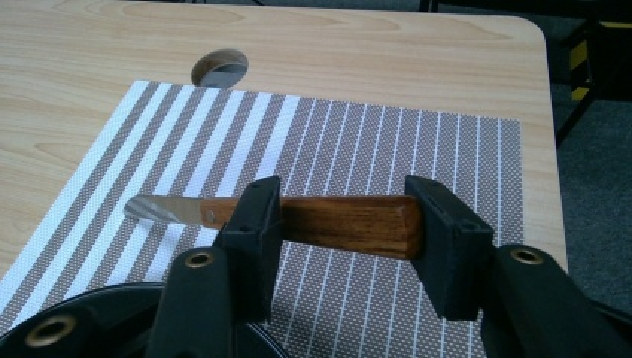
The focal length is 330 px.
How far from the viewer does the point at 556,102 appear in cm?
102.1

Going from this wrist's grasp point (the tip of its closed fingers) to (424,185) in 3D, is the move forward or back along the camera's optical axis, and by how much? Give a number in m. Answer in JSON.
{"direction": "back", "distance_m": 0.021}

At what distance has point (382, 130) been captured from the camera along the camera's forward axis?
0.22m

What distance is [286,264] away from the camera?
187 mm

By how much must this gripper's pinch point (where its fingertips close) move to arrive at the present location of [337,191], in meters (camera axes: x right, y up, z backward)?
(0.005, -0.002, -0.093)

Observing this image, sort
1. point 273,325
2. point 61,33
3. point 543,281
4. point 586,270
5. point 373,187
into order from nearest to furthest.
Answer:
point 543,281 → point 273,325 → point 373,187 → point 61,33 → point 586,270

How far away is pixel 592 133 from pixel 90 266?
1.25 metres

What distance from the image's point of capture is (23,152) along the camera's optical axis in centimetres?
25.5

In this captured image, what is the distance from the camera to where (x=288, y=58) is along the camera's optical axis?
0.883 feet

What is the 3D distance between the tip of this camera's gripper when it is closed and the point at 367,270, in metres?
0.08

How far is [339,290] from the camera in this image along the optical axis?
17.7 centimetres

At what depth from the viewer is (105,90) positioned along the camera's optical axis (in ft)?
0.91

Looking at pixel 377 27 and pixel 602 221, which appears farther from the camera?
pixel 602 221

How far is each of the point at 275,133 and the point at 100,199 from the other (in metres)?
0.13

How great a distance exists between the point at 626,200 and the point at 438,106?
98.3 centimetres

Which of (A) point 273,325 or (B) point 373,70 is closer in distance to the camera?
(A) point 273,325

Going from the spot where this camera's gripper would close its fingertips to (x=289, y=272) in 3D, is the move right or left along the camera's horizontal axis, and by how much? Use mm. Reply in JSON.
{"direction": "left", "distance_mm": 23}

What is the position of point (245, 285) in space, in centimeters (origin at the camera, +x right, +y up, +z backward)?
(-1.6, -2.4, -7.3)

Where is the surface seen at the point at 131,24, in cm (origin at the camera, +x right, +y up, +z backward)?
(-18.2, 15.3, -31.9)

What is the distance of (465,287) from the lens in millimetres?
73

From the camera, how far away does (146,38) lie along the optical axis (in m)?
0.31

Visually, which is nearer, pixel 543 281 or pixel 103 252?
pixel 543 281

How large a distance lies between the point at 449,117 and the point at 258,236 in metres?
0.19

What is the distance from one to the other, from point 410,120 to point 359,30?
103 mm

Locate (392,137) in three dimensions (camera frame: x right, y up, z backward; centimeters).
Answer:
(5.2, 2.8, -22.0)

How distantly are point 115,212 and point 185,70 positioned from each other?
0.13 m

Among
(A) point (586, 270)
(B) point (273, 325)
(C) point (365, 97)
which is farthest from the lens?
(A) point (586, 270)
